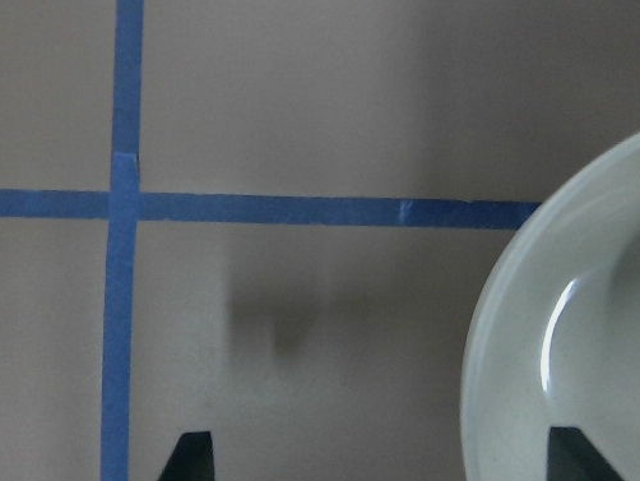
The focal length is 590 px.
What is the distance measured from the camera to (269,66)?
0.206m

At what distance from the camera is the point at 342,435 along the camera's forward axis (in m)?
0.208

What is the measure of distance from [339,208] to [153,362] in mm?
85

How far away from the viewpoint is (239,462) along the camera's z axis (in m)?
0.210

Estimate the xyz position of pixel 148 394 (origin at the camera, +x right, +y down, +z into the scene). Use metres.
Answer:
(-0.060, 0.054, 0.210)

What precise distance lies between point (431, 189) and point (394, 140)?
21mm

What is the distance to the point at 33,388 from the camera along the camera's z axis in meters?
0.211

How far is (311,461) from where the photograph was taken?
209 millimetres

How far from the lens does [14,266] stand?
0.210 m

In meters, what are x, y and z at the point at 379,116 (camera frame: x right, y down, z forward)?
(0.021, -0.043, 0.205)

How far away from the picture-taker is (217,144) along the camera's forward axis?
20.7cm

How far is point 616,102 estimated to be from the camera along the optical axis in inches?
7.98

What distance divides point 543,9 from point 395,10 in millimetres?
51

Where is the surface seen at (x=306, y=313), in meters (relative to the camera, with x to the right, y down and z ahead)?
(-0.005, 0.025, 0.207)

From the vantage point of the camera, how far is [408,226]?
8.09 inches

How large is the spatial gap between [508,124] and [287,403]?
0.408 feet

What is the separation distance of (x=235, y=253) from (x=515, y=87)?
0.113m

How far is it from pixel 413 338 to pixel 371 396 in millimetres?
25
